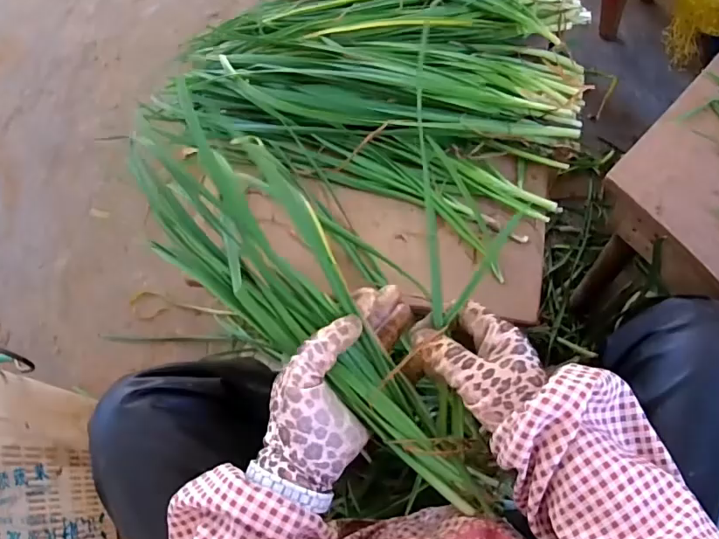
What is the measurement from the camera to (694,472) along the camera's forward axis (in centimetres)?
31.1

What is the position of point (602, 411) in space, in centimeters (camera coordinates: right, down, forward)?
(16.6, 9.3, 32.9)

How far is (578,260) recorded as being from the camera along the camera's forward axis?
31.64 inches

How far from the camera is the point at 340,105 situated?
52.1 centimetres

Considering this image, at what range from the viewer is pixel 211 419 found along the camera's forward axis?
0.430 metres

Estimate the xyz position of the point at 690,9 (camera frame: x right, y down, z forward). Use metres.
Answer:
(0.654, -0.551, 0.839)

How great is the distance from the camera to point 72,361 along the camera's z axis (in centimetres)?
92.6

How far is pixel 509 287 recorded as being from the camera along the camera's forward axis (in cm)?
46.6

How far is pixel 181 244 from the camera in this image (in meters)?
0.412

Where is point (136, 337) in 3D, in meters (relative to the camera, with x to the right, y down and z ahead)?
(-0.411, 0.116, 0.922)

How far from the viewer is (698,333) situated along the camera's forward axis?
13.50 inches

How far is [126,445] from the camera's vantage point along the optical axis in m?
0.383

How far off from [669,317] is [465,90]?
272mm

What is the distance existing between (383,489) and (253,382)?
1.092 ft
